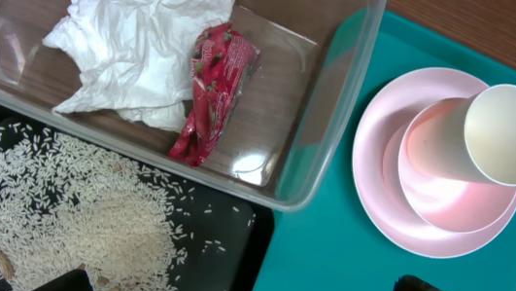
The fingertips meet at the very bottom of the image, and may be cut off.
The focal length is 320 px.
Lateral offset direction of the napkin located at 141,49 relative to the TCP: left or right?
Should be left.

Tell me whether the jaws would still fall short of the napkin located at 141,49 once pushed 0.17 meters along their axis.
Yes

